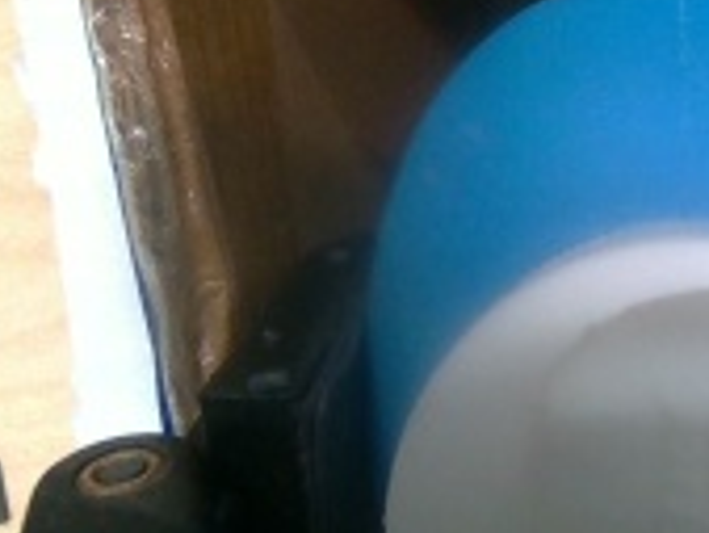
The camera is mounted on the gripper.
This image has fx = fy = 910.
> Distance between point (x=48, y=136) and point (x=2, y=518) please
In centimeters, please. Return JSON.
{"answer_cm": 13.2}
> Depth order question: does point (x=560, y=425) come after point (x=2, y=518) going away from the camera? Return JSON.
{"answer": false}
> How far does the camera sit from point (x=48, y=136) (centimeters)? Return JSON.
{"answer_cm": 28.8}
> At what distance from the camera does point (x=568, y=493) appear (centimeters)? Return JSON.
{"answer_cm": 6.0}
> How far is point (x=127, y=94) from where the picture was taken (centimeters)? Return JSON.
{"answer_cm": 7.0}
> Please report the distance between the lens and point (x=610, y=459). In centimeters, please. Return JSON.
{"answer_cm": 5.9}
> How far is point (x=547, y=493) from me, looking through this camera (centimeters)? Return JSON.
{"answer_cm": 6.1}
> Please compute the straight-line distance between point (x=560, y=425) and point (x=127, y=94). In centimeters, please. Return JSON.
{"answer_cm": 3.9}
